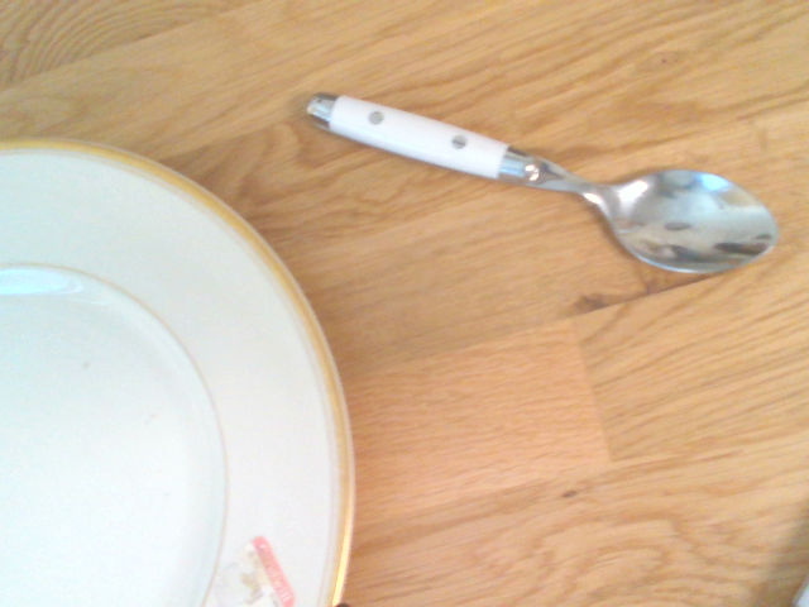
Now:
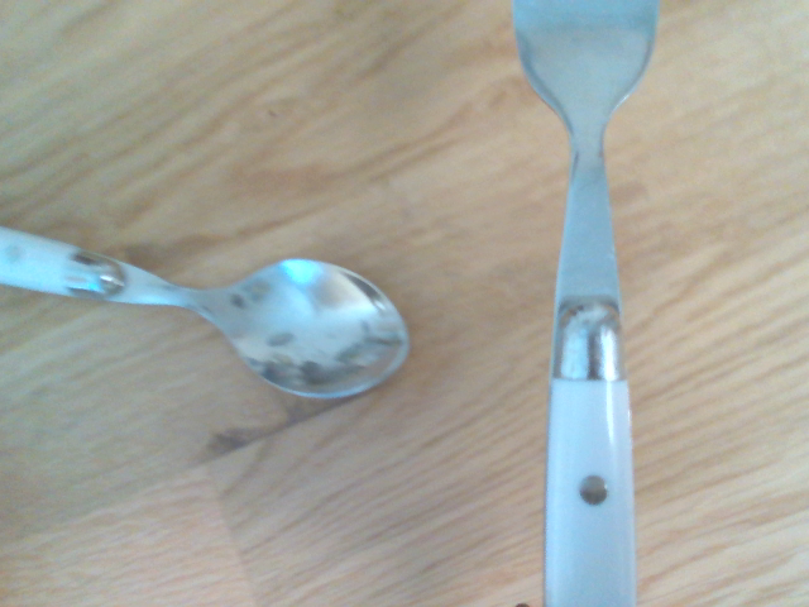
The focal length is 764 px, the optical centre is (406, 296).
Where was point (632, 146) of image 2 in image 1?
out of view
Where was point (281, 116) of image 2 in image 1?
[668, 63]
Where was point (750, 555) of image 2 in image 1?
out of view
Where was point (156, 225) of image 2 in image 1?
[554, 134]
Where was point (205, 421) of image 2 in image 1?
[576, 286]
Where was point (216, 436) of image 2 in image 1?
[582, 298]
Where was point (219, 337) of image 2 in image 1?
[596, 223]
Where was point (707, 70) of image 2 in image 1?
out of view
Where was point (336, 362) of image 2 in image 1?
[714, 249]
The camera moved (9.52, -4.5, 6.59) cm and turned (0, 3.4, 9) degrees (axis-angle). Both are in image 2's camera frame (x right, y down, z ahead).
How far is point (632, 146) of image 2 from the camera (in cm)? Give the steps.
Same point in image 1: out of view, so can't triangulate
Estimated depth ≈ 19.2 cm
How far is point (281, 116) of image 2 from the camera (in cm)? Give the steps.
Same point in image 1: (668, 63)
Lens distortion: small
Corrected for the turn = (668, 63) rotated by (0, -3.4, -9) degrees = (580, 33)
Shift in x = 580 − 281 = 299 px
Pixels from centre = 580 − 406 = 174 px
Depth = (focal length × move right − pixels from centre × move ahead) / shift = (764 × 9.52 − 174 × 6.59) / 299 = (7273.28 − 1146.66) / 299 = 6126.62 / 299 = 20.5 cm
